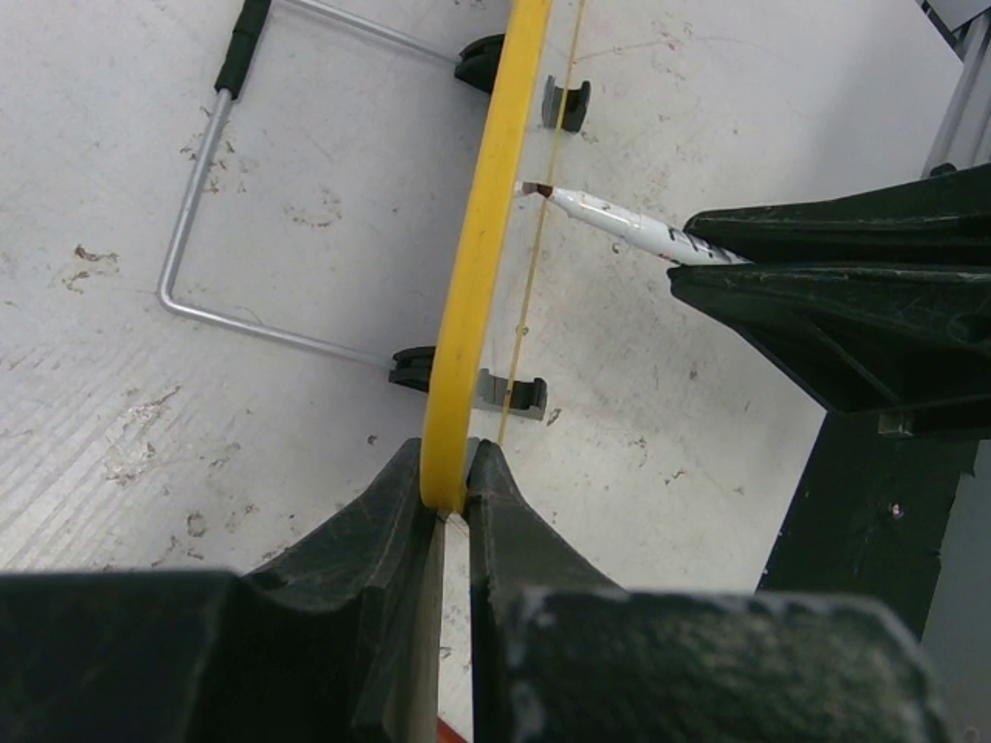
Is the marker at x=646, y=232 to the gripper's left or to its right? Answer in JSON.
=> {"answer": "right"}
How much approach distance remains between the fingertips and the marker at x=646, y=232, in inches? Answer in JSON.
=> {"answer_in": 3.3}
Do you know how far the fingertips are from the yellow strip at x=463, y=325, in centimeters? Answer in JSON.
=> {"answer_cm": 6.4}
